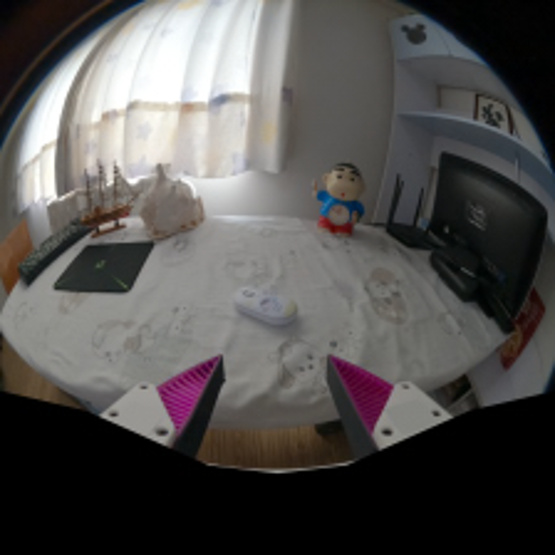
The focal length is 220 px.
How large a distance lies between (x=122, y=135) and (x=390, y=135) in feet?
3.86

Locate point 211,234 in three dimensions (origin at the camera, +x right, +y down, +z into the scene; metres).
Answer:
(-0.176, -0.114, 0.555)

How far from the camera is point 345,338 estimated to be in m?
0.31

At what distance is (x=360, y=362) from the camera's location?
276 mm

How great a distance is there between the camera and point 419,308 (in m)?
0.39

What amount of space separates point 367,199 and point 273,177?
0.45m

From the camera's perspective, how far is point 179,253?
0.45m

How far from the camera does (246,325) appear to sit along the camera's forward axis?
314 mm

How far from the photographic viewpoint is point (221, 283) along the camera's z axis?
38.9 cm

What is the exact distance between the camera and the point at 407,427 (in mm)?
59

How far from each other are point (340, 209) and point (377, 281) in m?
0.26

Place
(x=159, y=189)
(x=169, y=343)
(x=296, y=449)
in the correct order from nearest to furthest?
(x=169, y=343) < (x=159, y=189) < (x=296, y=449)

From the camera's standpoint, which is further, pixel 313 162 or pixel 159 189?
pixel 313 162

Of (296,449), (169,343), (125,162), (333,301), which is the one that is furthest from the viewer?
(296,449)

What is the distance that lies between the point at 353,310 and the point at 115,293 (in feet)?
1.44

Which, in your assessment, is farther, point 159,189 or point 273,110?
point 273,110

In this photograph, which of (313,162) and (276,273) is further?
(313,162)

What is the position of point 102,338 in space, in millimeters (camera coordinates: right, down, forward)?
(-265, 93, 235)

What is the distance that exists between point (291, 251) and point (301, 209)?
47.9cm

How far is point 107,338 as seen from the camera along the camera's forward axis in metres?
0.24

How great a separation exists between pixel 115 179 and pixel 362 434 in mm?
732

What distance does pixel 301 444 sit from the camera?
2.500 ft

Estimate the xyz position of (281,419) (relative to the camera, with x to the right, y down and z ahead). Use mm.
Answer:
(4, 171, 217)
